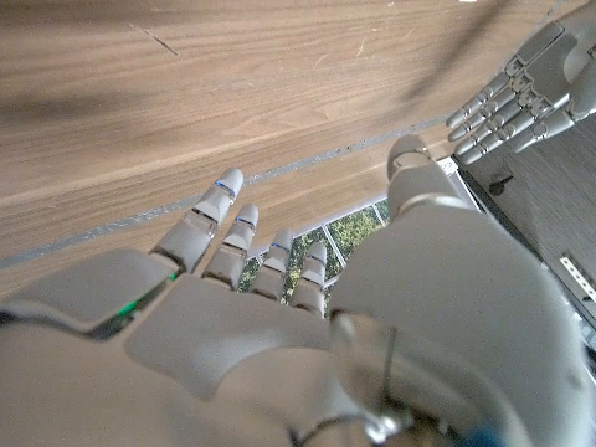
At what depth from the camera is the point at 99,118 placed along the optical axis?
22.3 centimetres

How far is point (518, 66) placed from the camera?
38.9cm

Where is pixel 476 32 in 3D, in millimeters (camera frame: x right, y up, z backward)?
(281, 279, -467)

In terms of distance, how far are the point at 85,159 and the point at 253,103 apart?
17.1cm

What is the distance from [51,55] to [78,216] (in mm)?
163

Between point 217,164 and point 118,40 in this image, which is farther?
point 217,164

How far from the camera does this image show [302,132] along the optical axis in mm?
404

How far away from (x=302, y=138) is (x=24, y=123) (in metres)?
0.307

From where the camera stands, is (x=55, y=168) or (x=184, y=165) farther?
(x=184, y=165)

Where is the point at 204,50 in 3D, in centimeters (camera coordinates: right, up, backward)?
(-7.8, 13.2, -23.1)

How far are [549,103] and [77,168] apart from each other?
0.535 metres

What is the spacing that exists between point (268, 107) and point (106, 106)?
0.166 meters

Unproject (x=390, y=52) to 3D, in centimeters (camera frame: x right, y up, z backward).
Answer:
(12.0, 20.7, -38.0)

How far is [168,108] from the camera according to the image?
252 millimetres

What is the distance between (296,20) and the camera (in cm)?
26.0

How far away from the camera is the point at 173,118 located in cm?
26.3

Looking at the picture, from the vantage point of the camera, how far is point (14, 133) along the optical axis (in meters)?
0.194

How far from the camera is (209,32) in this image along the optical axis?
22.3 centimetres

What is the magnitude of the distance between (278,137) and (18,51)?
0.261 metres

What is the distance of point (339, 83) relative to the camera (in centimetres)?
37.1

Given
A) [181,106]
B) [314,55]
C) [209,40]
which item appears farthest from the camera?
[314,55]

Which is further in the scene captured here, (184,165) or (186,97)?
(184,165)

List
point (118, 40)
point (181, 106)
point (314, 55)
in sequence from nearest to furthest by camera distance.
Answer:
point (118, 40)
point (181, 106)
point (314, 55)
